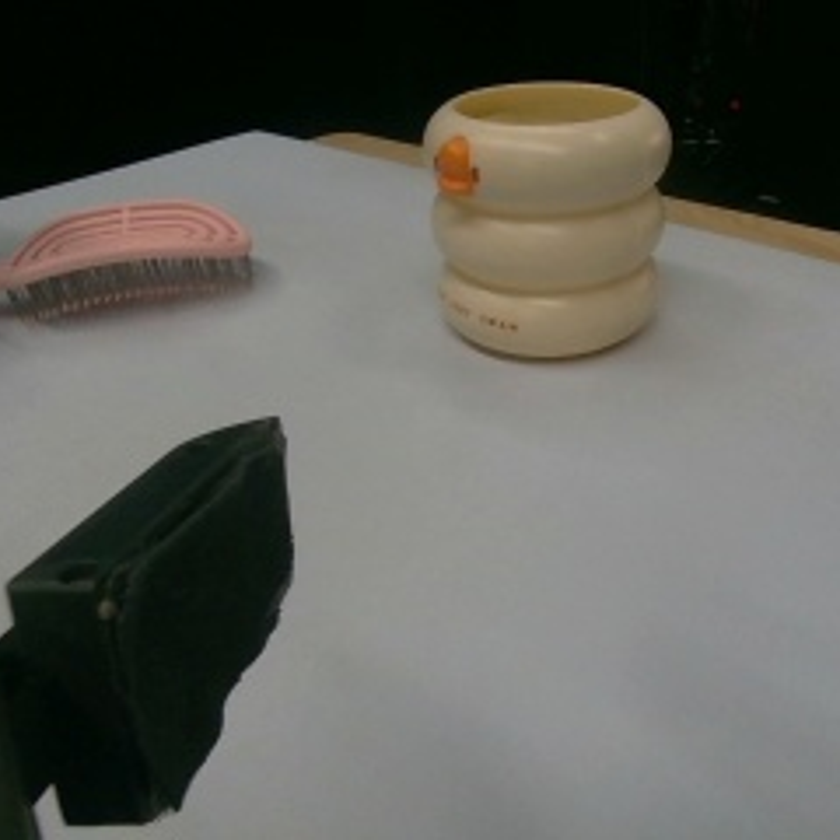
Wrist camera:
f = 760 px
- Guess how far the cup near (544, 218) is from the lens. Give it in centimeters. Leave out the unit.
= 29.3
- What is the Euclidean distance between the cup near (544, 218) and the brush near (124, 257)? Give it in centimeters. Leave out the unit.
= 22.0
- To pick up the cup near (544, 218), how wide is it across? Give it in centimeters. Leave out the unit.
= 9.4
